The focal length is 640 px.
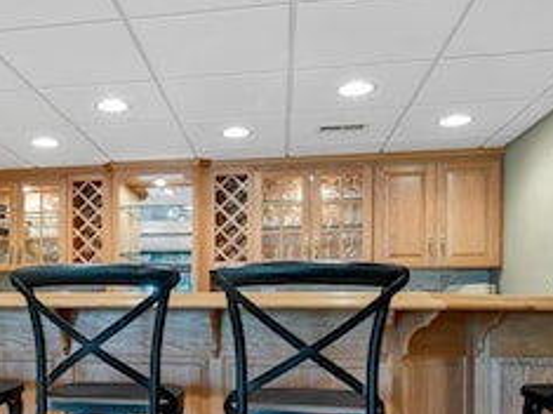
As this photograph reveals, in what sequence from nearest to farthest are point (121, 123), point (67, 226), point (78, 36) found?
point (78, 36) → point (121, 123) → point (67, 226)

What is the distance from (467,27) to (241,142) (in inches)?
75.9

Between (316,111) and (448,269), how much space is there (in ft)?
6.01

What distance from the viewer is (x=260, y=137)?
445cm

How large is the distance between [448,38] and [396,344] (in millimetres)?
1365

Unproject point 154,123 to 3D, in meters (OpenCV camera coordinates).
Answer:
(-0.79, -0.50, 3.99)

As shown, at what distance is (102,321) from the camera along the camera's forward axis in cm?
240

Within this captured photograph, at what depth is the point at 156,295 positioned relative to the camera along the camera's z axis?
1.82 m

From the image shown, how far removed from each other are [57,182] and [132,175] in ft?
2.13

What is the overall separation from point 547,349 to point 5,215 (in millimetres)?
4040

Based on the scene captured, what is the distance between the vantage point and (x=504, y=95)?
3831 mm

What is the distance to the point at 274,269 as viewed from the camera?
1678mm

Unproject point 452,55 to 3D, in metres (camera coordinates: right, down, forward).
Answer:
(0.74, -0.64, 3.21)

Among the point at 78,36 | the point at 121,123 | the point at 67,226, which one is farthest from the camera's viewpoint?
the point at 67,226

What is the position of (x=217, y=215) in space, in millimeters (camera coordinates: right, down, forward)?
(-497, 82, 5023)

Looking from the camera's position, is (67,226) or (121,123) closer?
(121,123)

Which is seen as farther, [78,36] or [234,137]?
[234,137]

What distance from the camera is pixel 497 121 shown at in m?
4.34

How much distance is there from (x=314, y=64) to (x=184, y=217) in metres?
2.29

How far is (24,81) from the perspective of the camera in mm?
3133

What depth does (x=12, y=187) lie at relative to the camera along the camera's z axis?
198 inches

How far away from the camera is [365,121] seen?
4191 millimetres

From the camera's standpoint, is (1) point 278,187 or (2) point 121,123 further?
(1) point 278,187
